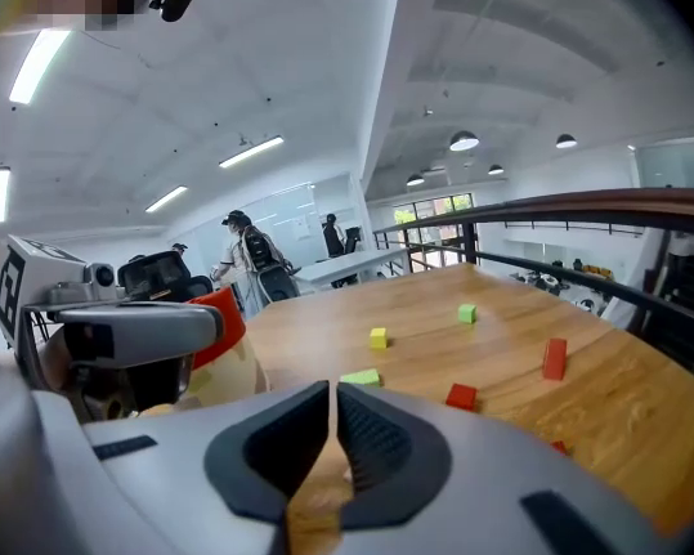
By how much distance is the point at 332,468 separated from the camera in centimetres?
15.8

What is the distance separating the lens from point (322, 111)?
3.04 m

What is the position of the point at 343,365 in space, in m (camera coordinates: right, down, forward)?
(-0.006, 0.167, 0.350)

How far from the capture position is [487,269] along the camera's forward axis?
0.66 m

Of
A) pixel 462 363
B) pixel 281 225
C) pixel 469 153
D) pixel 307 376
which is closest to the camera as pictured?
pixel 462 363

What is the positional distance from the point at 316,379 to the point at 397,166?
6.29 metres

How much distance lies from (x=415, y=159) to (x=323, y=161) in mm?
2965

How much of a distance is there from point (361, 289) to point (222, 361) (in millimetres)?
649

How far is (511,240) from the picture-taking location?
5196 mm

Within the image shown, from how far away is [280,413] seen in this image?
0.07 meters

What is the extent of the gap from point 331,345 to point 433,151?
6.43 meters

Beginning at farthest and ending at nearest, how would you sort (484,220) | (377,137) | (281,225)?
1. (281,225)
2. (377,137)
3. (484,220)

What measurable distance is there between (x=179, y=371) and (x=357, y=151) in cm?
451.2

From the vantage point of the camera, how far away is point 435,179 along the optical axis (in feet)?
17.64

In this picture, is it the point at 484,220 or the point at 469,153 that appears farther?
the point at 469,153

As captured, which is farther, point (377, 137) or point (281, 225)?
point (281, 225)

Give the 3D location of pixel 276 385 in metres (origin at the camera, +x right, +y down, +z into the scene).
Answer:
(-0.133, 0.205, 0.322)

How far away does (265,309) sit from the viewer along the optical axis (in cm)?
88.9

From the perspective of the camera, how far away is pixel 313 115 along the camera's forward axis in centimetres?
308.2

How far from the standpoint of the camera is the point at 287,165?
151.69 inches

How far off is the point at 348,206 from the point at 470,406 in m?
4.99

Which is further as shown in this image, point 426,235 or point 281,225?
point 426,235

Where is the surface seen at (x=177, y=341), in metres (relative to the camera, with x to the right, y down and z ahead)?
(-0.086, 0.032, 0.075)
